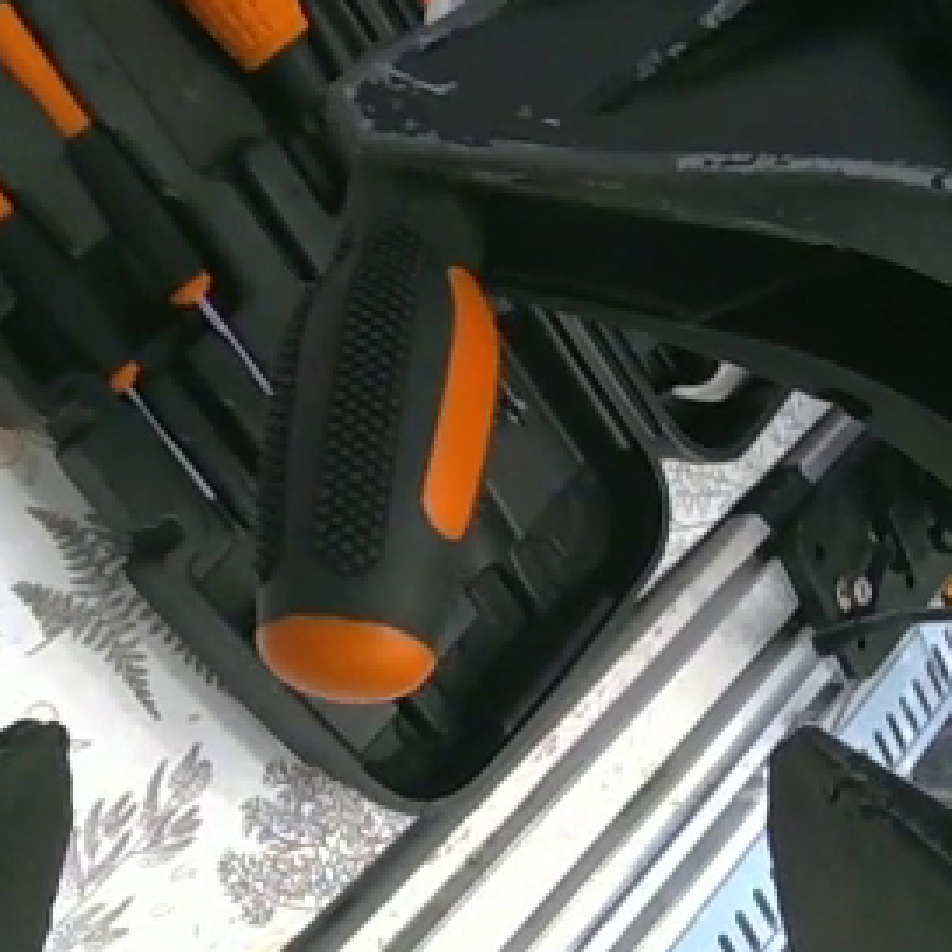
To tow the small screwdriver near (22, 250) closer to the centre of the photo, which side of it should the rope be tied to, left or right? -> Right.
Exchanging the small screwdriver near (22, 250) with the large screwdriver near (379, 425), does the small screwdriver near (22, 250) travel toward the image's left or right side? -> Right.
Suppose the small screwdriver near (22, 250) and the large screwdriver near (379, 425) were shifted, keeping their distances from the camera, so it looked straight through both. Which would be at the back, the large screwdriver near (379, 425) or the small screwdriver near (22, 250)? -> The small screwdriver.
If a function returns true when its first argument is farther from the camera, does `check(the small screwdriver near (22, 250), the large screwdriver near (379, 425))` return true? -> Yes.
